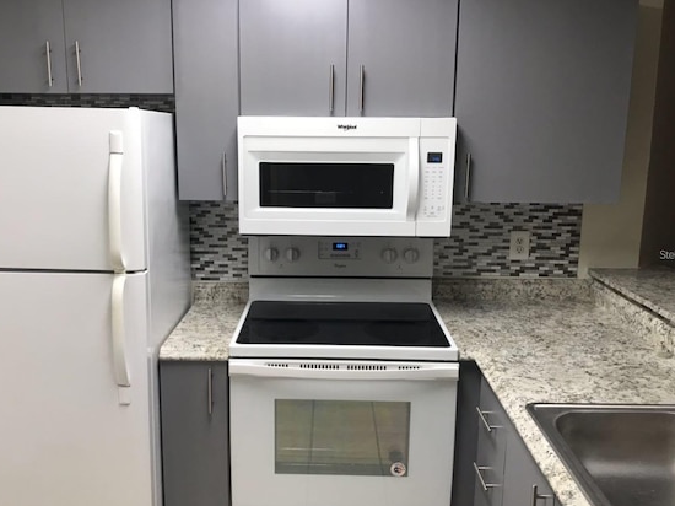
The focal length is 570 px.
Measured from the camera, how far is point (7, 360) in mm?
1712

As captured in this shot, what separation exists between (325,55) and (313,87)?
113 millimetres

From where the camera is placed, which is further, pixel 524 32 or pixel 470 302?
pixel 470 302

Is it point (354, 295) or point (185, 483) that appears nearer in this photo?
point (185, 483)

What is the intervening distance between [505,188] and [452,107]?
34 cm

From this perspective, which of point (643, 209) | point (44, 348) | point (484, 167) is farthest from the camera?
point (643, 209)

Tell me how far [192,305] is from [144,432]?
2.21 feet

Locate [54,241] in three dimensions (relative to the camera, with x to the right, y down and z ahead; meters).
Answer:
(-0.83, -0.03, 1.66)

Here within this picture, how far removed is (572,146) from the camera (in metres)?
2.00

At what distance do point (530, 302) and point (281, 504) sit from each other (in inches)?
50.0

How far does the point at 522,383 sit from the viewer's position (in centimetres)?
155

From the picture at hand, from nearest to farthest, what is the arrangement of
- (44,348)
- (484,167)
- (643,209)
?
(44,348)
(484,167)
(643,209)

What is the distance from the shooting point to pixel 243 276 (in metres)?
2.40

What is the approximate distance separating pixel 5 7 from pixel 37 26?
0.39 feet

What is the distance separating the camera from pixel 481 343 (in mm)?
1903

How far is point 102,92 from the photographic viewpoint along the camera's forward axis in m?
1.94

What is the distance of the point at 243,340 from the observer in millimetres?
1867

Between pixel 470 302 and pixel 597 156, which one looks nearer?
pixel 597 156

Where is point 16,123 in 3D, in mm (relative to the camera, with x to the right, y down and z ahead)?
(-917, -370, 1601)

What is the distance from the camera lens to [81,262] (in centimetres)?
167

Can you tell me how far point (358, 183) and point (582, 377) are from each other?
0.92m

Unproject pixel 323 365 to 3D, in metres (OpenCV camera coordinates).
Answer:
(-0.05, 0.36, 1.81)

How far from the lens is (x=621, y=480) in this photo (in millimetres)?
1319
